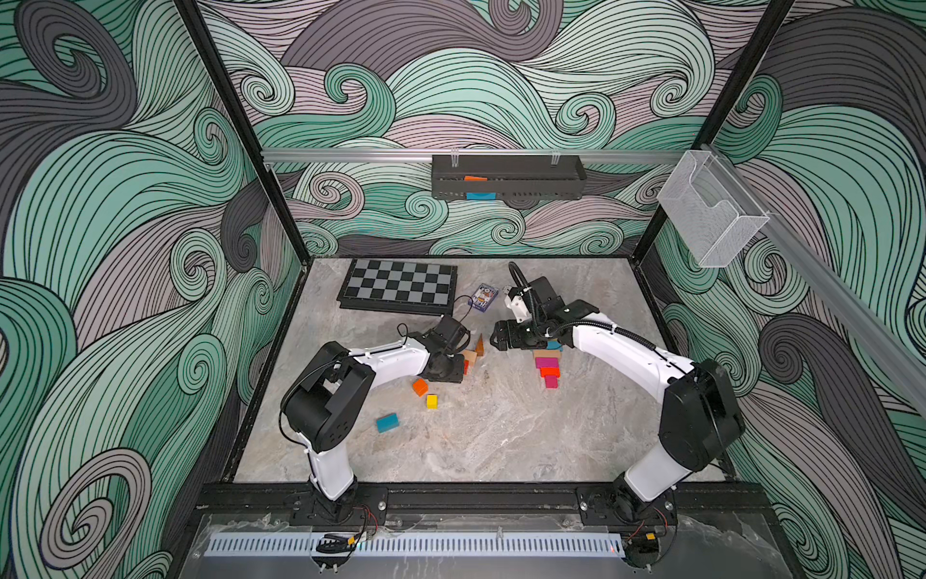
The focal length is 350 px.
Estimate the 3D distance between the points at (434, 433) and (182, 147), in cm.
83.4
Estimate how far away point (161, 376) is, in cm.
66.7
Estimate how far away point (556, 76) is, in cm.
83.1
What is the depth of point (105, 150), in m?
0.562
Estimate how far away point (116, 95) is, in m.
0.584
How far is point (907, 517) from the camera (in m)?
0.530
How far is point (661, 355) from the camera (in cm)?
50.6
